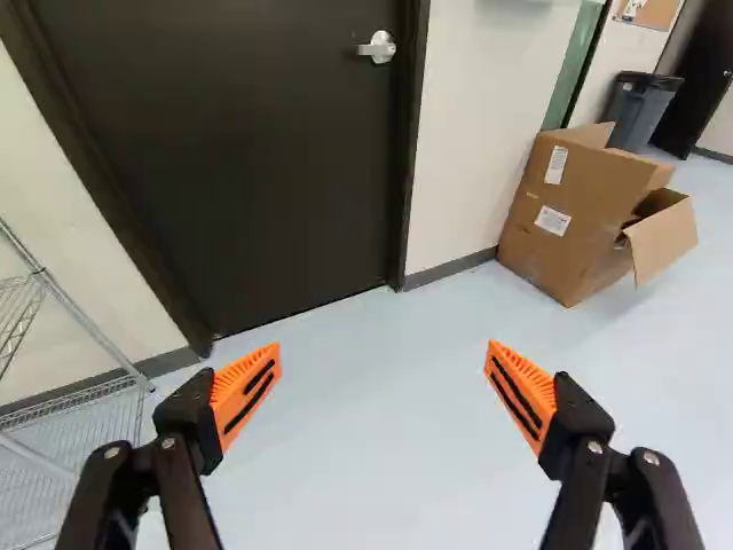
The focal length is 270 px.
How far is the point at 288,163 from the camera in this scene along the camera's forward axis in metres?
0.98

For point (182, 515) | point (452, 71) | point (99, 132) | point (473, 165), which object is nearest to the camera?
point (182, 515)

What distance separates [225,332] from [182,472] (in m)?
1.29

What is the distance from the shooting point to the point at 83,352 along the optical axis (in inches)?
36.88

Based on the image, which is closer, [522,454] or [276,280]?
[522,454]

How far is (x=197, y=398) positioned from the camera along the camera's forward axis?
0.392 ft

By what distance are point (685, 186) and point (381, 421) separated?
361.0 cm

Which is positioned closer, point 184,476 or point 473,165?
point 184,476

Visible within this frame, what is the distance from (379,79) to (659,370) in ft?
5.18

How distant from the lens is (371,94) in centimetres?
93.5

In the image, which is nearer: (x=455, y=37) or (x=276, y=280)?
(x=455, y=37)

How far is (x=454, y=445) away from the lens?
2.952 feet

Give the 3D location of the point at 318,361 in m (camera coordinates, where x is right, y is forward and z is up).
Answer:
(-0.244, 1.143, -0.313)

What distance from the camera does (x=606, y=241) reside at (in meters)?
1.12

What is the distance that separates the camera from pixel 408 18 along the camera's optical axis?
80.6 centimetres

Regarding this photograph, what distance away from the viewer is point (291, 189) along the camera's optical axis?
1031 millimetres

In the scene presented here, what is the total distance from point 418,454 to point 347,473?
0.765ft

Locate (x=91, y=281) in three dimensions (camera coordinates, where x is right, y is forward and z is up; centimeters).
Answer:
(-90.6, 84.2, 1.8)

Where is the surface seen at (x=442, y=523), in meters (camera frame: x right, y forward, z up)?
(0.183, 0.747, -0.659)

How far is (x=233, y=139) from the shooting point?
0.87 meters

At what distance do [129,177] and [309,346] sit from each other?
83.7 centimetres

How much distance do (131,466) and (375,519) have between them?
2.902ft

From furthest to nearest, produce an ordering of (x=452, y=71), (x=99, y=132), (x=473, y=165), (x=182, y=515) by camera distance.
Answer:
(x=473, y=165), (x=452, y=71), (x=99, y=132), (x=182, y=515)
